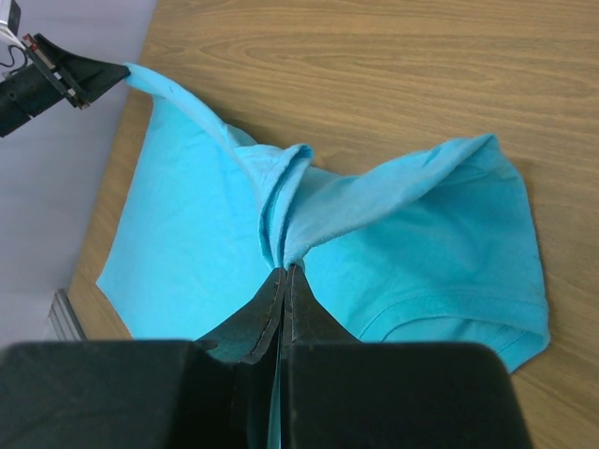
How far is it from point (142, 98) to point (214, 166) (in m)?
0.30

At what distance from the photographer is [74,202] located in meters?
0.79

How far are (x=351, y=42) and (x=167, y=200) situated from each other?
1.129ft

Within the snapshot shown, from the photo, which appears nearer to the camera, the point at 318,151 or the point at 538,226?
the point at 538,226

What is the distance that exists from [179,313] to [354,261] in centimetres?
28.3

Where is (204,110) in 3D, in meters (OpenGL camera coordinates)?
(-0.106, 0.128, -0.405)

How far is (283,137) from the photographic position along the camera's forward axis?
406mm

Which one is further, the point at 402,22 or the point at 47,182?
the point at 47,182

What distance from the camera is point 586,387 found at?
0.21 metres

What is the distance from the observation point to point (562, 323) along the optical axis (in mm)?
221

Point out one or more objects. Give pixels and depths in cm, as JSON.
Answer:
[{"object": "bunched cloth", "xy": [281, 201], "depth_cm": 19.2}]

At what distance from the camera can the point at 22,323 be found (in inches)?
32.40

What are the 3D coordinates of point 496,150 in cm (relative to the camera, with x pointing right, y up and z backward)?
(12.8, 5.0, -24.0)

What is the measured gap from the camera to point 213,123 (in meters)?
0.39

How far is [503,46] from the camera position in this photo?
10.48 inches

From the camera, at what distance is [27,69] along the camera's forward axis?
20.00 inches

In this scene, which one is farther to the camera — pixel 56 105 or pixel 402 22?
pixel 56 105

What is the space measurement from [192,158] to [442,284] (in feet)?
1.26
